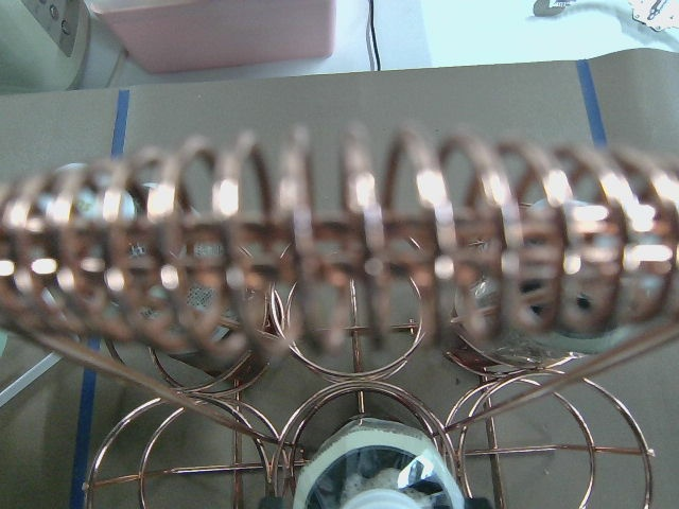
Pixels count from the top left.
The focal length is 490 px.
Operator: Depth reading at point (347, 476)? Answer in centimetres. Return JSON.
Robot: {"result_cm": 17.4}
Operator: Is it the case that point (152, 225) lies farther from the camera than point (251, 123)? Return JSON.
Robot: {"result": false}
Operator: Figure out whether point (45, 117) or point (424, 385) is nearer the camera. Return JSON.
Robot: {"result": "point (424, 385)"}
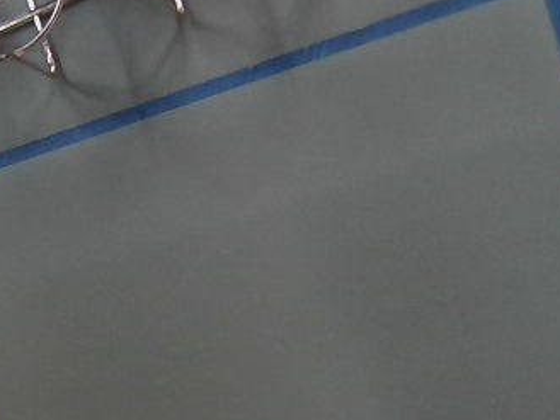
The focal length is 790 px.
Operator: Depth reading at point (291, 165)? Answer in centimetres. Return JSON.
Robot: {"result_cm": 47.3}
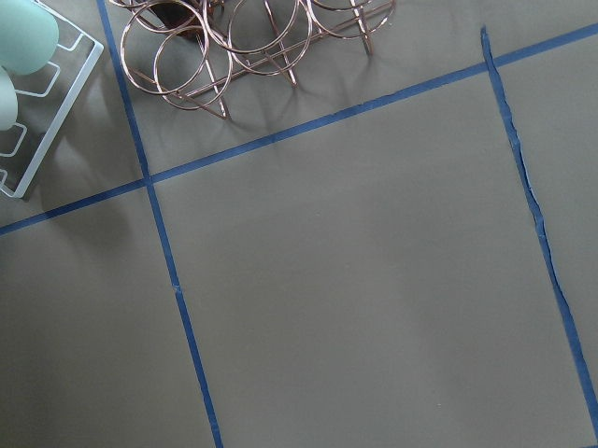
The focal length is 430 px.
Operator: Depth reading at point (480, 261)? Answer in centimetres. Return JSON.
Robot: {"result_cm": 44.4}
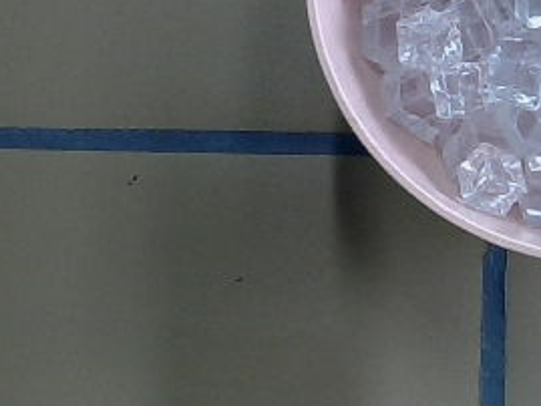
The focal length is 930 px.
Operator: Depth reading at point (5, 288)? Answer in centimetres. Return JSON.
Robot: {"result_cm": 43.0}
